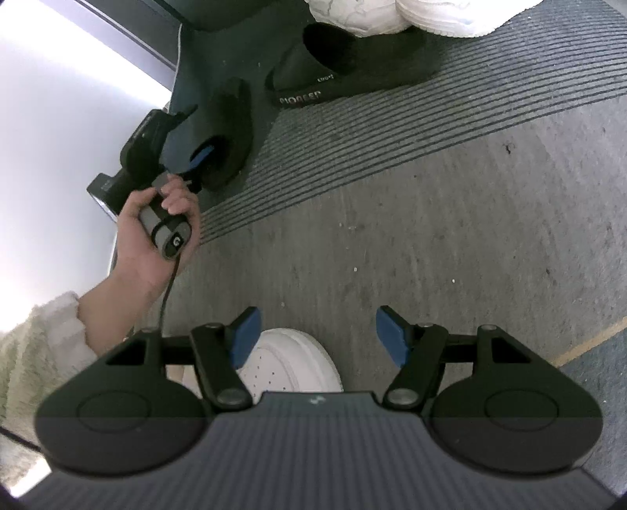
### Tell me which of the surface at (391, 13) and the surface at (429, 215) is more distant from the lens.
surface at (391, 13)

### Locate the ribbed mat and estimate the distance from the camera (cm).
(450, 86), 27.6 centimetres

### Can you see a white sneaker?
yep

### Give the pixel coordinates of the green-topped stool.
not in this picture

